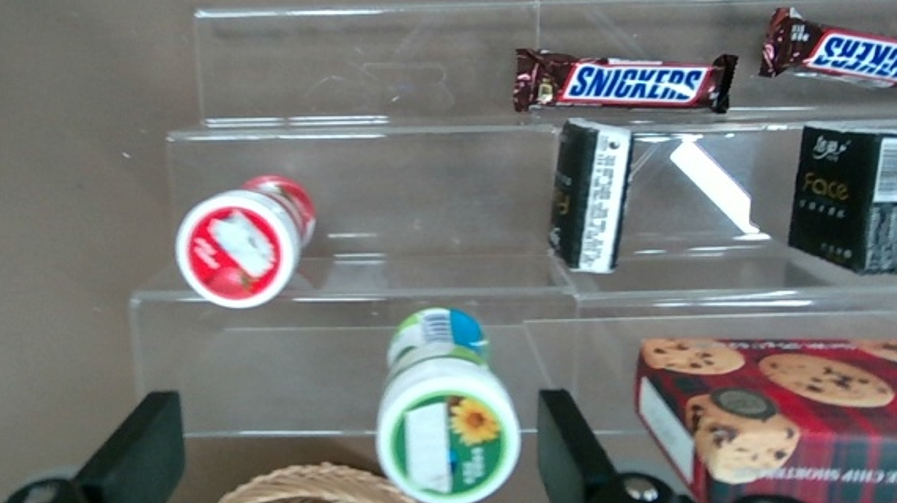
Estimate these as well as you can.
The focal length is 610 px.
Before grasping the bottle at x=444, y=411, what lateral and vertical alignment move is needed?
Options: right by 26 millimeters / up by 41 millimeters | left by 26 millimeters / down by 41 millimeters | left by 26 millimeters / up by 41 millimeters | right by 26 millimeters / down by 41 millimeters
right by 26 millimeters / down by 41 millimeters
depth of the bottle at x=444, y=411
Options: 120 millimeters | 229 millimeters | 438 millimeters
229 millimeters
